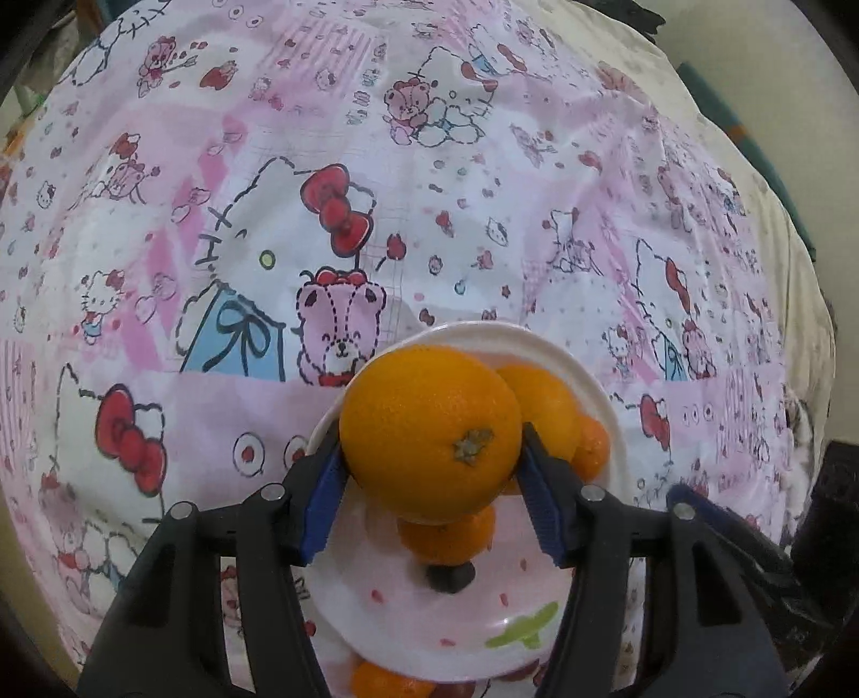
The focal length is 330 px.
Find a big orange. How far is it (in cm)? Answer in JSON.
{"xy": [430, 422], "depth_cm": 8.6}
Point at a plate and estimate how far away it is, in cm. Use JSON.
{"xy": [368, 587], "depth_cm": 12.2}
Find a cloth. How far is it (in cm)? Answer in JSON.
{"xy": [246, 197], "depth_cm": 14.9}
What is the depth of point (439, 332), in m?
0.154
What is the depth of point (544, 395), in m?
0.135
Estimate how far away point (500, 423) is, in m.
0.093
